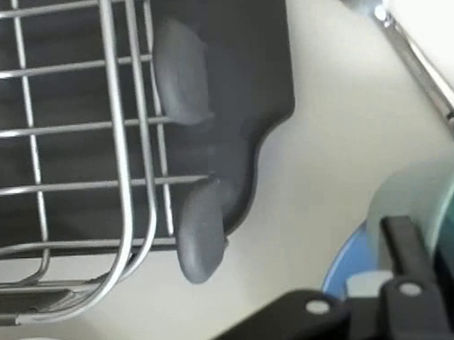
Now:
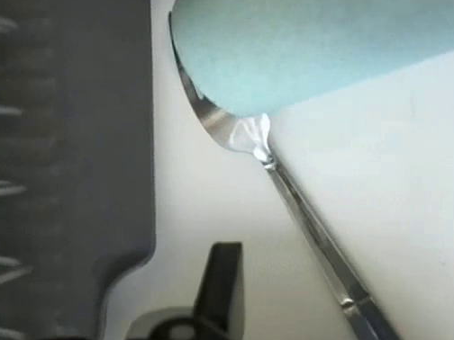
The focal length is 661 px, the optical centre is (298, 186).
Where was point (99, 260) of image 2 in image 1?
[247, 122]
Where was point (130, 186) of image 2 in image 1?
[268, 57]
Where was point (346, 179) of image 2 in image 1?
[448, 29]
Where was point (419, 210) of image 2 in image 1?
out of view
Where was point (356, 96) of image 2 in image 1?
out of view
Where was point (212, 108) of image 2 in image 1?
out of view
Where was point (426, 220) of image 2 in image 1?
out of view
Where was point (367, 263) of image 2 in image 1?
out of view
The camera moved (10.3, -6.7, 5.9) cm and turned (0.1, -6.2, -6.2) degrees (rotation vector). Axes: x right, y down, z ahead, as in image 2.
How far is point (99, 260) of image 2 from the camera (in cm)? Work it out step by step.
Same point in image 1: (247, 122)
Lens distortion: small
Without the rotation = (247, 122) rotated by (-0.1, 6.2, 6.2) degrees = (326, 122)
Parallax in x = 326 − 99 = 227 px
Pixels from centre = 326 − 298 = 28 px
Depth = (focal length × move right − pixels from centre × move ahead) ÷ parallax = (661 × 10.3 − 28 × 5.9) ÷ 227 = (6808.3 − 165.2) ÷ 227 = 6643.1 ÷ 227 = 29.3 cm
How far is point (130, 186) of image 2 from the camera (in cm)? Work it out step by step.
Same point in image 1: (268, 57)
Lens distortion: small
Without the rotation = (268, 57) rotated by (-0.1, 6.2, 6.2) degrees = (354, 59)
Parallax in x = 354 − 130 = 224 px
Pixels from centre = 354 − 298 = 56 px
Depth = (focal length × move right − pixels from centre × move ahead) ÷ parallax = (661 × 10.3 − 56 × 5.9) ÷ 224 = (6808.3 − 330.4) ÷ 224 = 6477.9 ÷ 224 = 28.9 cm
